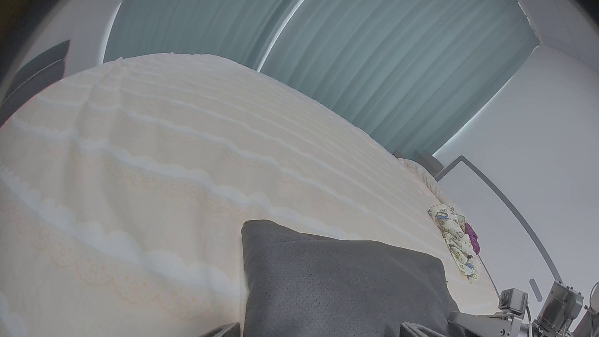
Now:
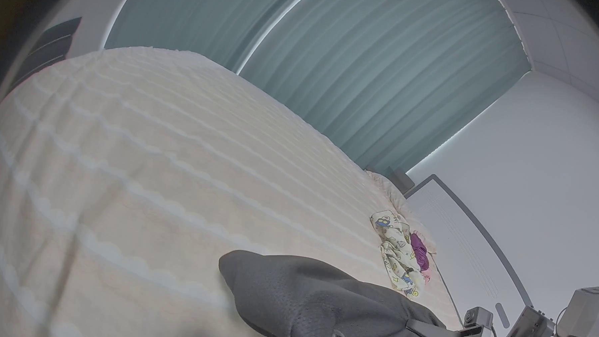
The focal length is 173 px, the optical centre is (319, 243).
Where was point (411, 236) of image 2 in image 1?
[465, 225]
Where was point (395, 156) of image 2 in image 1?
[421, 140]
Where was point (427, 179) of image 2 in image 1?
[456, 161]
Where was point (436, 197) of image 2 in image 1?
[467, 178]
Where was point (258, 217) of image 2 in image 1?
[393, 233]
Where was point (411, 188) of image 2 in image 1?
[440, 170]
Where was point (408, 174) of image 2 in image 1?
[435, 156]
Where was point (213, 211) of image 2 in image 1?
[376, 236]
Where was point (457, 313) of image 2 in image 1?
[496, 290]
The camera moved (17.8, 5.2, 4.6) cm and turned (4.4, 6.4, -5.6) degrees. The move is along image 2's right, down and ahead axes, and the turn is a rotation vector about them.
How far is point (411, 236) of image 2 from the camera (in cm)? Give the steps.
In image 1: (465, 225)
Lens distortion: too large to triangulate
Estimated depth ≈ 57.1 cm
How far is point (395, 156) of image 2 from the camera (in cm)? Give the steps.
In image 1: (421, 140)
Lens distortion: too large to triangulate
Estimated depth ≈ 155.1 cm
